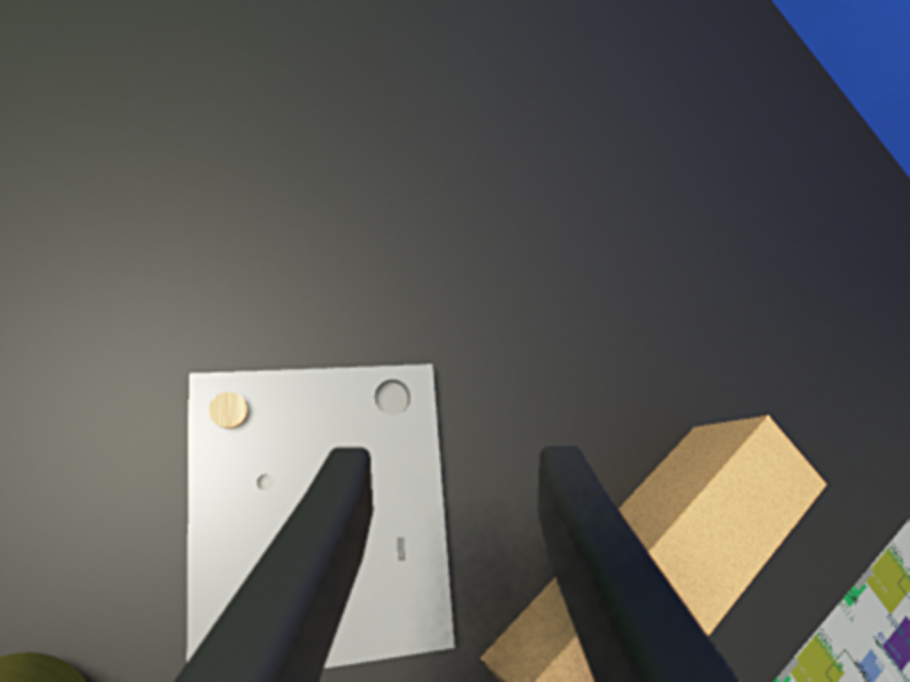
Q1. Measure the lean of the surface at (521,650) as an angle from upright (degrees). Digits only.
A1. 0

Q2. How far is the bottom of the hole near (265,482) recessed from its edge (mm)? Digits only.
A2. 7

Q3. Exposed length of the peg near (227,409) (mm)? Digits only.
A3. 10

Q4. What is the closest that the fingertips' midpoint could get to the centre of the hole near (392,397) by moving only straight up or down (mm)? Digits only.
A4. 59

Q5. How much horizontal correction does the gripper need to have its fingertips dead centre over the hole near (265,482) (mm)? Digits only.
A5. 54

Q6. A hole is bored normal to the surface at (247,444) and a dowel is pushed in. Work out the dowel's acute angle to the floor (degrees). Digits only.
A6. 90

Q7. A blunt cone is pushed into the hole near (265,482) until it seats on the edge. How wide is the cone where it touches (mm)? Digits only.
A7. 10

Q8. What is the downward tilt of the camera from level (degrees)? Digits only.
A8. 71

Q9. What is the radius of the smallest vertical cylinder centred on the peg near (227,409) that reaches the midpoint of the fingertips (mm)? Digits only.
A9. 88

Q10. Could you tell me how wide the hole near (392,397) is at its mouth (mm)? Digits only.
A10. 23

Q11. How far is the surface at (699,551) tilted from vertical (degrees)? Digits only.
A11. 90

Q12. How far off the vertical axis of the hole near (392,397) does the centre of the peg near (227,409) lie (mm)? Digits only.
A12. 97

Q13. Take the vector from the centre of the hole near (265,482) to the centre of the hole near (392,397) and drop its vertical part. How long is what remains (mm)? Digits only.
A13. 90

